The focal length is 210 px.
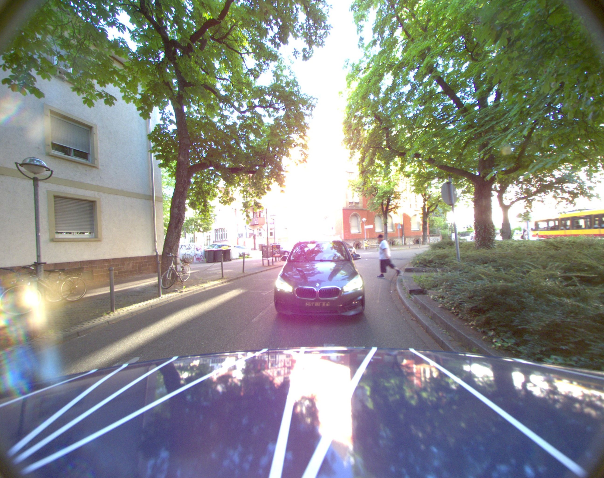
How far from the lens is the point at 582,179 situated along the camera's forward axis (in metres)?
13.0

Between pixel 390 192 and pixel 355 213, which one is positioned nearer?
pixel 390 192

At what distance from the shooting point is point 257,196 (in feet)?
41.1

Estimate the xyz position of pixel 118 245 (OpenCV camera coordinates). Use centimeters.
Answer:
(-819, 18, 941)

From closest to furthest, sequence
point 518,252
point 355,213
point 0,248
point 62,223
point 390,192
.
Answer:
1. point 0,248
2. point 62,223
3. point 518,252
4. point 390,192
5. point 355,213

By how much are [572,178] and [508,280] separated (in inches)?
655

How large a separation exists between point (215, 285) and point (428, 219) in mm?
33113

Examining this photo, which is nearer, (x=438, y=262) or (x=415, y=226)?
(x=438, y=262)

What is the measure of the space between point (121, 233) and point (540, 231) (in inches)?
1808

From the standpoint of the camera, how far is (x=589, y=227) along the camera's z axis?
23.1 meters

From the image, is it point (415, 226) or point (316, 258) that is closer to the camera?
point (316, 258)

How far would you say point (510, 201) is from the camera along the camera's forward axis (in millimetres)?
16654

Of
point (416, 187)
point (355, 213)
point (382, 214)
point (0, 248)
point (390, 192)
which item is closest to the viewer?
point (0, 248)

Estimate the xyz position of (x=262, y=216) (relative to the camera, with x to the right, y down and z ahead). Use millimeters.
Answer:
(-8579, -5358, 45066)

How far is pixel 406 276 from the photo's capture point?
8.17m

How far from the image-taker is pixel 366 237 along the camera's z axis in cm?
2854

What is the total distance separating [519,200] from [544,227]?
2238 centimetres

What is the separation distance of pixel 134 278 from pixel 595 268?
14.1 meters

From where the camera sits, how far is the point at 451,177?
13.1 m

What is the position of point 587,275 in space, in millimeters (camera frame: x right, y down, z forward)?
(3731, 445, 2780)

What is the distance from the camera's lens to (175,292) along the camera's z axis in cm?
725

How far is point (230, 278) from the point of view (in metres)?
9.73

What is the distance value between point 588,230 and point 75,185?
139ft
